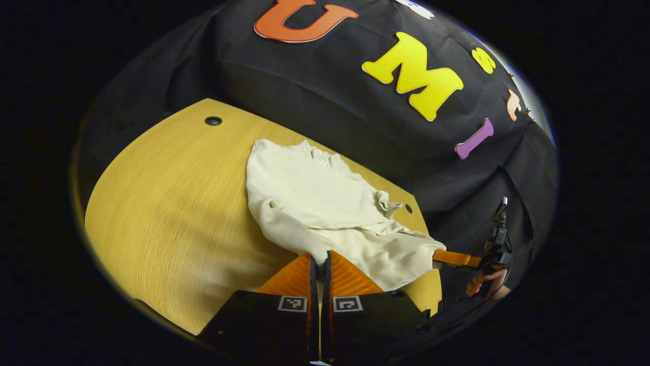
Range to the spot at (306, 218)? [centimetres] Format: JSON Answer: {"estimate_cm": 29.7}
At what distance from the camera does the spot at (396, 112) appear? [centimetres] Format: JSON Answer: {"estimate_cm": 46.2}
Quick one: depth of the spot at (225, 276)? [centimetres] Format: JSON Answer: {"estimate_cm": 16.5}
How far does the spot at (384, 233) lie from the point of view of this shot? [centimetres] Format: JSON Answer: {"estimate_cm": 37.0}
